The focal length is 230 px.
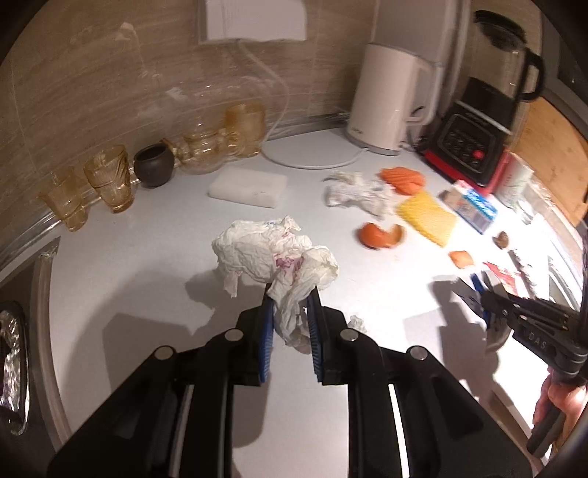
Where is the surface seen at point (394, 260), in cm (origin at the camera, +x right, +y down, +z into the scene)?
(12.8, 2.6, 25.7)

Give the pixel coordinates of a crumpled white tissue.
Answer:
(272, 254)

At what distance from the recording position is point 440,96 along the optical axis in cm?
41.4

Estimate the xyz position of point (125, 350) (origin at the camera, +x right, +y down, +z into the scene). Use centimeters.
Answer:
(-15.9, 10.8, 15.7)

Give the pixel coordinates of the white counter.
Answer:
(147, 279)

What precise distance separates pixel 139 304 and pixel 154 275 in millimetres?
39

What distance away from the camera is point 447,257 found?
0.877 ft

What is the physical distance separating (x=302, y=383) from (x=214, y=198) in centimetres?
26.2

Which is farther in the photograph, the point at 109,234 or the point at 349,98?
the point at 349,98

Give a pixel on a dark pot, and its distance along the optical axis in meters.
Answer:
[153, 166], 0.292 meters

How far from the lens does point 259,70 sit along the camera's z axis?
1.129 feet

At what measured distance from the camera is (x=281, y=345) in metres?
0.184

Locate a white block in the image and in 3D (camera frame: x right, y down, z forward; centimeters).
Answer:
(248, 186), at (-5.7, -7.4, 30.4)

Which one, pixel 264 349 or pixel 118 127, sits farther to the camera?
pixel 118 127

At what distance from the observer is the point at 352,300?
218 mm

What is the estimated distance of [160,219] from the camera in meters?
0.277

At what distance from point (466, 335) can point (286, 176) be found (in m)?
0.327

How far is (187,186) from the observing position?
13.01 inches

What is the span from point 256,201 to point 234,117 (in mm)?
171

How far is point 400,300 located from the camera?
21.9 centimetres

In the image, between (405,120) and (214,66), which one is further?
(405,120)
